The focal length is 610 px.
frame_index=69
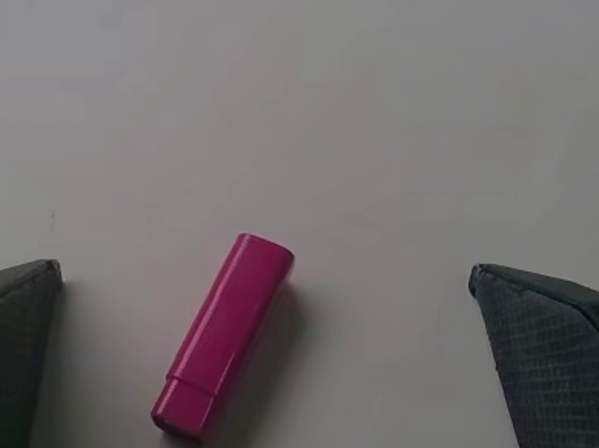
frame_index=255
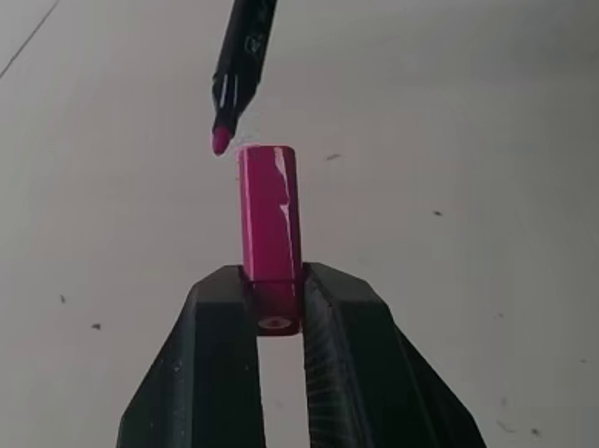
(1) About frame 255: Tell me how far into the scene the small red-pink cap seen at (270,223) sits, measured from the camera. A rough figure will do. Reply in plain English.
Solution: 4 inches, roughly.
